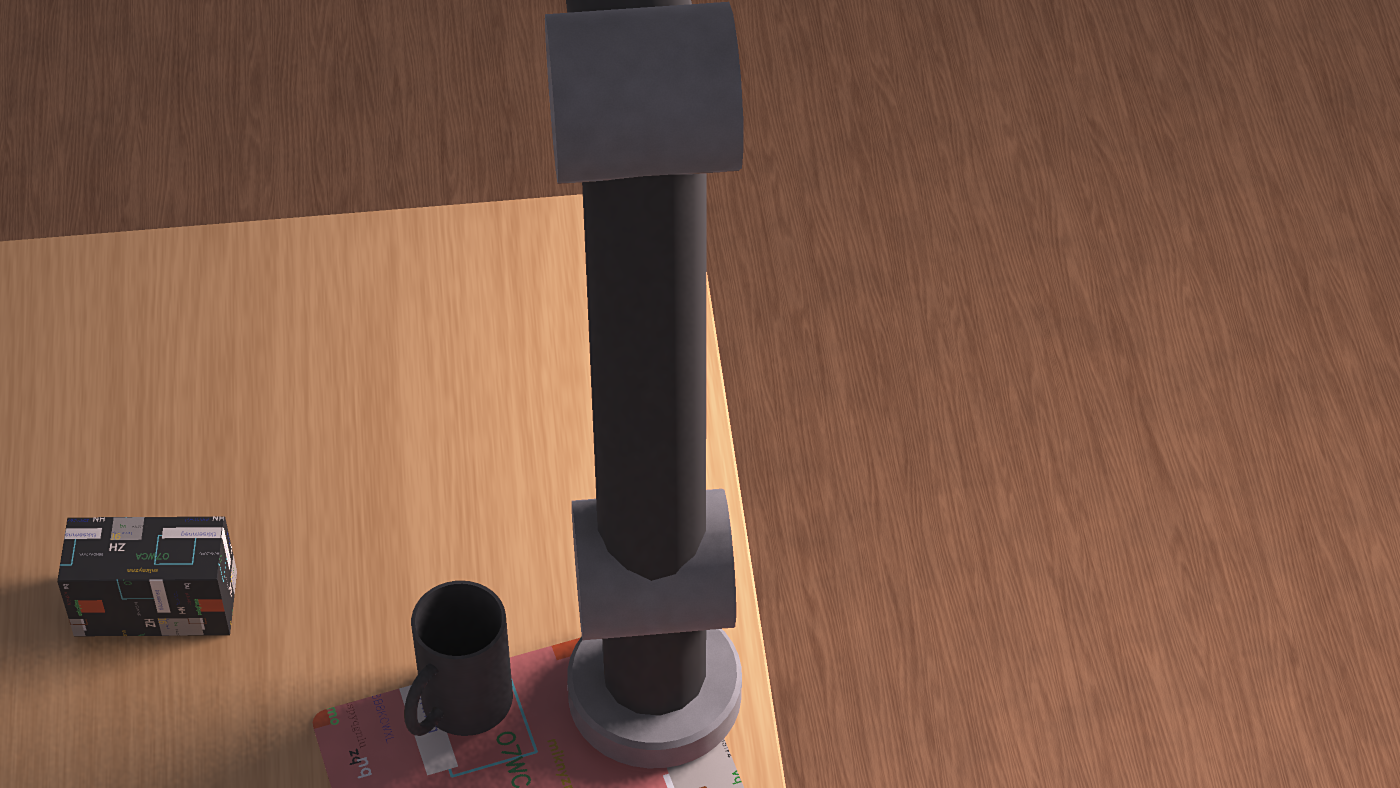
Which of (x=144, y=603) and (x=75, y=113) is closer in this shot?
(x=144, y=603)

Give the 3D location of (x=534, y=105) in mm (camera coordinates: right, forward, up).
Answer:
(-219, 3726, 381)

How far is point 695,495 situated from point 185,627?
49.9 centimetres

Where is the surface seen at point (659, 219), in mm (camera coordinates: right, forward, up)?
(-25, 1753, 109)

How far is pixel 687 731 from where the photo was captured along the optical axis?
2.156 meters

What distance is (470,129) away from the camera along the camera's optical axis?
3698mm

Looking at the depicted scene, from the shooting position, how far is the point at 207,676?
2.229 m

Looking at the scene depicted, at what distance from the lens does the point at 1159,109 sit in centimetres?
372.6

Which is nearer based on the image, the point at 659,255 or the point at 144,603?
the point at 659,255

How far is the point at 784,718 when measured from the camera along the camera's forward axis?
313.5cm

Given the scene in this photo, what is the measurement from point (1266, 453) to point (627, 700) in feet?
4.671

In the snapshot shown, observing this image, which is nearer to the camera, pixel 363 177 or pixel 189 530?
pixel 189 530

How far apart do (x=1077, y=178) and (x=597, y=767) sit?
5.500ft

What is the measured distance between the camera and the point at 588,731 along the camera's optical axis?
2.173 m

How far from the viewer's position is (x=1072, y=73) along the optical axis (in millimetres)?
3768

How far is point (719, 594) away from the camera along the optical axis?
80.02 inches

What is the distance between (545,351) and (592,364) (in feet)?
1.804

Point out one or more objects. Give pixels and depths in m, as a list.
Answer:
- mug (464, 680): 2.132 m
